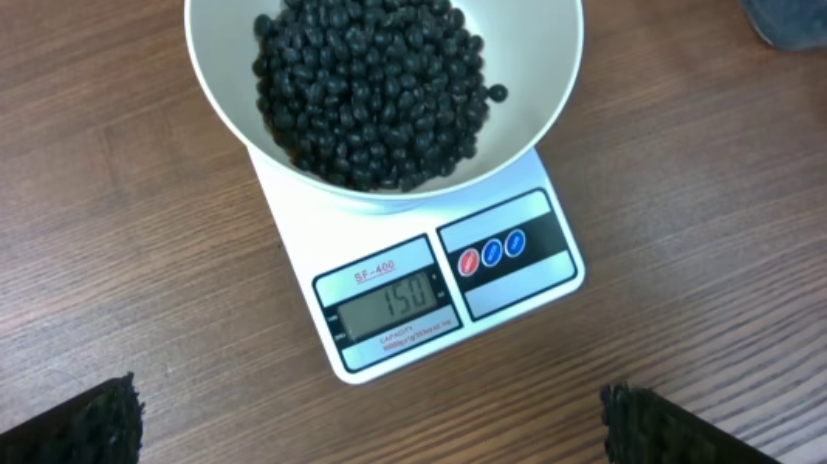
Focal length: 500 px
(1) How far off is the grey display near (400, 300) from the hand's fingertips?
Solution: It measures 17.7cm.
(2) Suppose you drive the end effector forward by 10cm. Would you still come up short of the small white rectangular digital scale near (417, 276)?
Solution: Yes
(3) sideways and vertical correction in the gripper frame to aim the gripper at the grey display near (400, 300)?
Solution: The in-plane displacement from the gripper axis to the grey display near (400, 300) amounts to 0.8cm right and 8.1cm down.
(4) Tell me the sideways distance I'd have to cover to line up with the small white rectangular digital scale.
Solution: Looks like 1.7cm right.
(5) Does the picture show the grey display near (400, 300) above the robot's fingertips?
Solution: Yes.
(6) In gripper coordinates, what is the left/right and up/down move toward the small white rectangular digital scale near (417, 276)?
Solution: It's 1.7cm right and 7.0cm down in the gripper's frame.
